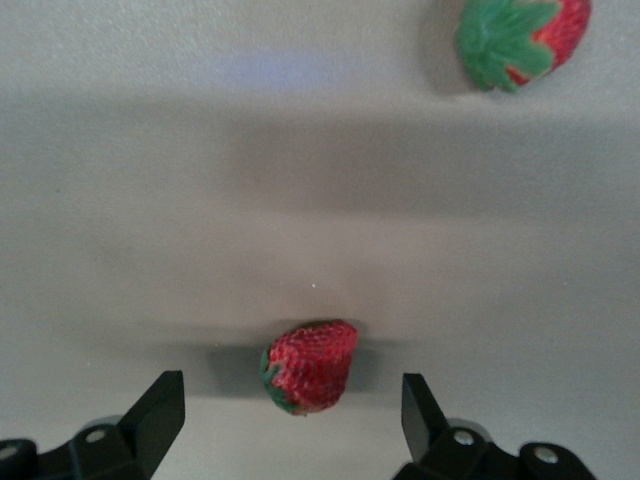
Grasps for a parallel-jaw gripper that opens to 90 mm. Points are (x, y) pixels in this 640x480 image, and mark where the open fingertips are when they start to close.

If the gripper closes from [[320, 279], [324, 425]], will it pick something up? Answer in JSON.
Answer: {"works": true}

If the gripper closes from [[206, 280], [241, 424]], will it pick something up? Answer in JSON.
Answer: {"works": false, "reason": "misses"}

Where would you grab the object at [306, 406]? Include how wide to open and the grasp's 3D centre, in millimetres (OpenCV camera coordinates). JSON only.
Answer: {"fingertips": [[244, 356], [369, 360]], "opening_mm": 50, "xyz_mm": [-6, 47, 154]}

